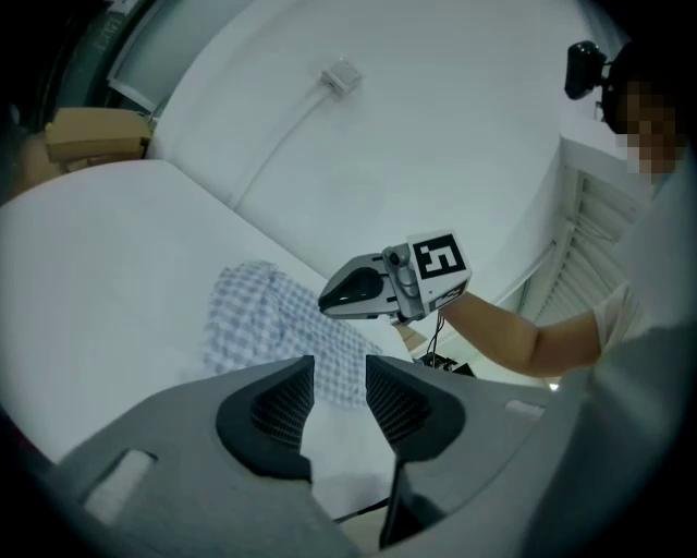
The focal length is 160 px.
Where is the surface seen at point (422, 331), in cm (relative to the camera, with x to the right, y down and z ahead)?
(65.3, 46.0, 127.7)

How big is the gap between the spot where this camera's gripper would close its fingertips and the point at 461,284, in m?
0.141

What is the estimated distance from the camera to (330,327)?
15.98 inches

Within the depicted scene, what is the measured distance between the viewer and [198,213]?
30.7 cm

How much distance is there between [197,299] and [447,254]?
1.170ft

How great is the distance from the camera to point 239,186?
16.52 inches

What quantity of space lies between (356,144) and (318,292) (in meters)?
0.467

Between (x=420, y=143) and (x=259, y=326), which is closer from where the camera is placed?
(x=259, y=326)

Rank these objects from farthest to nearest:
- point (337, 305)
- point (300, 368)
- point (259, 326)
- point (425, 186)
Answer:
1. point (425, 186)
2. point (259, 326)
3. point (337, 305)
4. point (300, 368)

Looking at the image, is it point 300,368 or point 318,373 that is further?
point 318,373

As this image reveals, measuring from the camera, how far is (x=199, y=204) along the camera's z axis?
1.066 ft

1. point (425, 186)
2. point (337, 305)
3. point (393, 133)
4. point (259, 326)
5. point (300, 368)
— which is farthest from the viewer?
point (425, 186)

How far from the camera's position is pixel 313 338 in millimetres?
339

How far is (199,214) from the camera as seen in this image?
1.010ft

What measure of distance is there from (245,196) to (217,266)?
0.294 metres

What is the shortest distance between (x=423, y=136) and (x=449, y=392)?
26.09 inches

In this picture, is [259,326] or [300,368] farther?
[259,326]

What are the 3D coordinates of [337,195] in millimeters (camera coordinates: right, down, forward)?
(-24, -266, 504)

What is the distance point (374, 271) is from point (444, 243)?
99mm

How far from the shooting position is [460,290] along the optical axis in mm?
175

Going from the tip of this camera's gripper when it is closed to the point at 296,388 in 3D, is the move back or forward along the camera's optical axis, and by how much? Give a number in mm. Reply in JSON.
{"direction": "back", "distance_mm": 35}

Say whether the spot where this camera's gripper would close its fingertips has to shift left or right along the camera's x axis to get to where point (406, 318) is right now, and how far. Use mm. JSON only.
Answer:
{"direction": "right", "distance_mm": 76}

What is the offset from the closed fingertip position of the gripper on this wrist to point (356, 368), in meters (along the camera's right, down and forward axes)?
(0.022, 0.171, 0.263)

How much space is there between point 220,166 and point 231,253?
0.304 m

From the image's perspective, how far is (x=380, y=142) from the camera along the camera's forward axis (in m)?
0.418

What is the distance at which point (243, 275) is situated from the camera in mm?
312

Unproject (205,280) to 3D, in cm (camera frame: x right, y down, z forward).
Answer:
(-24.2, 0.6, 23.7)
